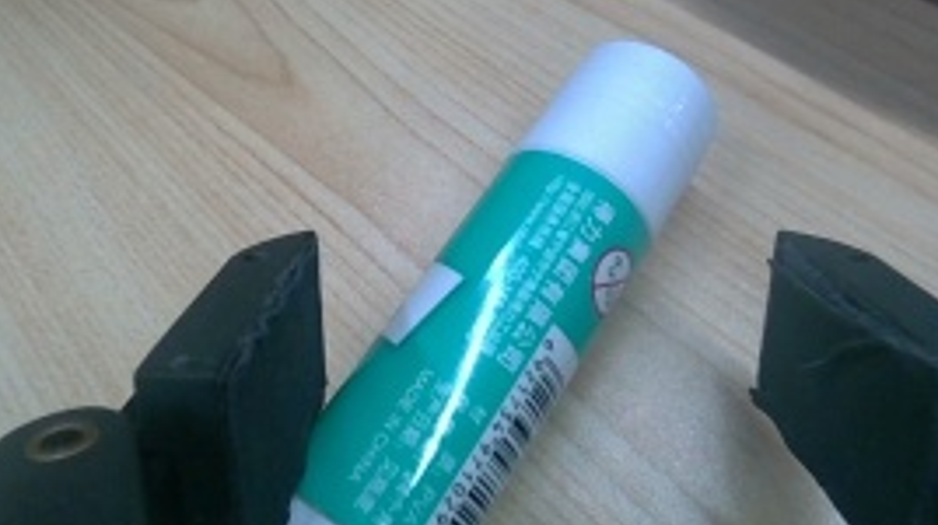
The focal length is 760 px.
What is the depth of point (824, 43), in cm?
14.7
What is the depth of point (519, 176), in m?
0.11
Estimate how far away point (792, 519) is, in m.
0.10
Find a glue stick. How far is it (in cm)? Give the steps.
Location: (491, 348)
Edge pixels: (395, 312), (551, 406)
Size in pixels = √((551 − 395)² + (406 − 312)²) = 182 px
Physical size ≈ 2.4 cm
Depth = focal length × physical size ÷ size in pixels = 760 × 2.4 ÷ 182 = 10.0 cm
